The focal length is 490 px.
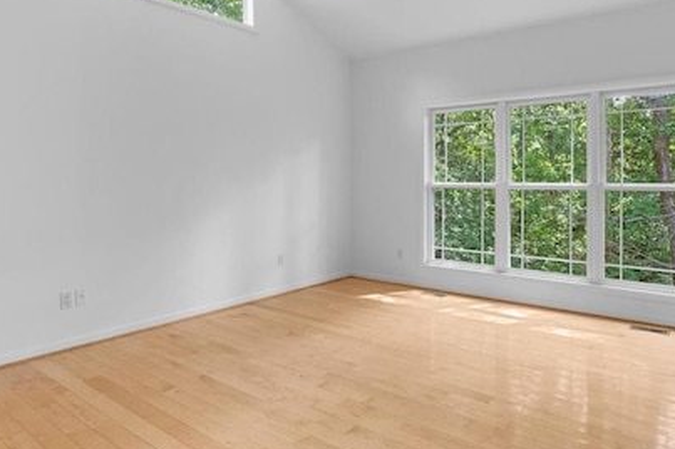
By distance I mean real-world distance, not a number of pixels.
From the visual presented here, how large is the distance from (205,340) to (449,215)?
8.91 ft

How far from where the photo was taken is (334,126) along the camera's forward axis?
18.3ft

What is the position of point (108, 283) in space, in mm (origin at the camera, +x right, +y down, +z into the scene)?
(-1696, 421, 3960)

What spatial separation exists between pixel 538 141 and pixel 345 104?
2331 millimetres

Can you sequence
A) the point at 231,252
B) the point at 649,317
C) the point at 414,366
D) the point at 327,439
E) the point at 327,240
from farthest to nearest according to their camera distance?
the point at 327,240, the point at 231,252, the point at 649,317, the point at 414,366, the point at 327,439

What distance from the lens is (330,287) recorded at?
5.40 m

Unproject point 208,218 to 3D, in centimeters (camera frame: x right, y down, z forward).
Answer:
(-113, -7, 453)

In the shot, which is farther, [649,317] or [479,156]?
[479,156]

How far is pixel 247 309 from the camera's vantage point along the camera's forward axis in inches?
183

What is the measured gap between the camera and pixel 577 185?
13.6ft

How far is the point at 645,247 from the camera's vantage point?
3.85m

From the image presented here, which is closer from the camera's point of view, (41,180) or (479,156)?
(41,180)

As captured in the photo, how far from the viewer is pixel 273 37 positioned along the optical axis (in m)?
4.87

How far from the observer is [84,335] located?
3.86 m

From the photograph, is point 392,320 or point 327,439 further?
point 392,320

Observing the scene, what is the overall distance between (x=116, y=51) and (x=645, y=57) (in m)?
4.19

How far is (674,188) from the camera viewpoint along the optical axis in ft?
11.9

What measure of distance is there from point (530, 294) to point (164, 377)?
10.1 ft

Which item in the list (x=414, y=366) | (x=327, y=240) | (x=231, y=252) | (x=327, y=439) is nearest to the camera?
(x=327, y=439)

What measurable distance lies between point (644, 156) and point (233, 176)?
3.64 metres

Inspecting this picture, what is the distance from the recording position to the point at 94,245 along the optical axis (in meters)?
3.86

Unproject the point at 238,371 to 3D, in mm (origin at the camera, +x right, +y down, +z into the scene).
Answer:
(-593, 895, 3250)

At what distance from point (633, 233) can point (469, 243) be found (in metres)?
1.59
